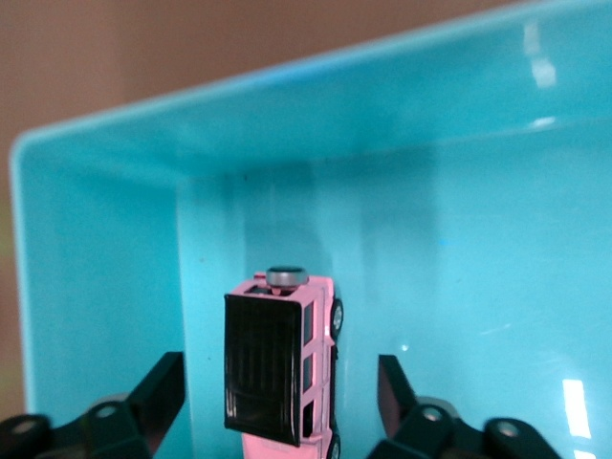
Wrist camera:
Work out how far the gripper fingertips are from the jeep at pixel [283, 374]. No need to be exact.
About 1 cm from the jeep at pixel [283, 374].
